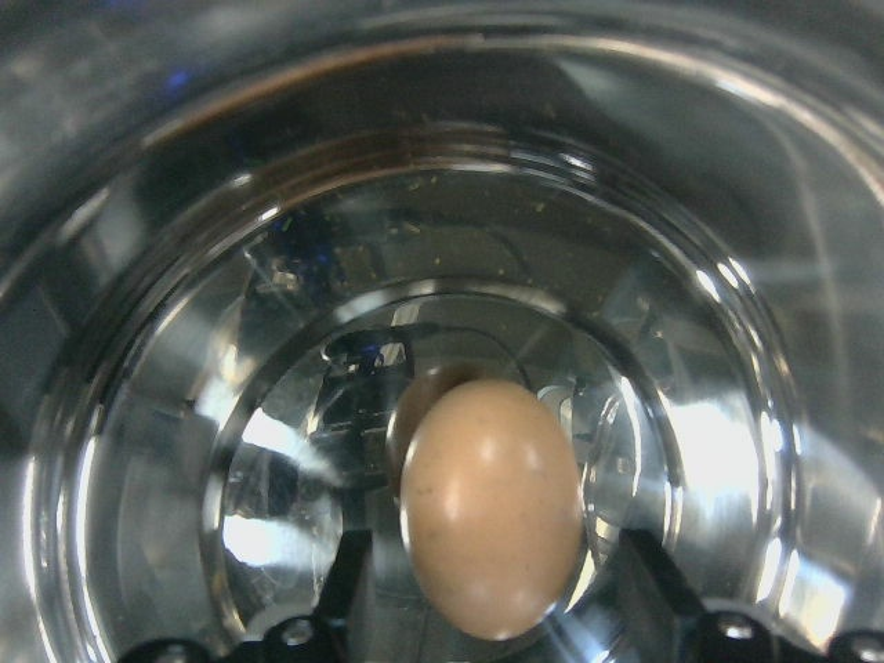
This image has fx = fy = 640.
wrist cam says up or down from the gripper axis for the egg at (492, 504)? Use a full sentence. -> To aim directly at the egg at (492, 504), the end effector must shift, in its own camera frame, up.
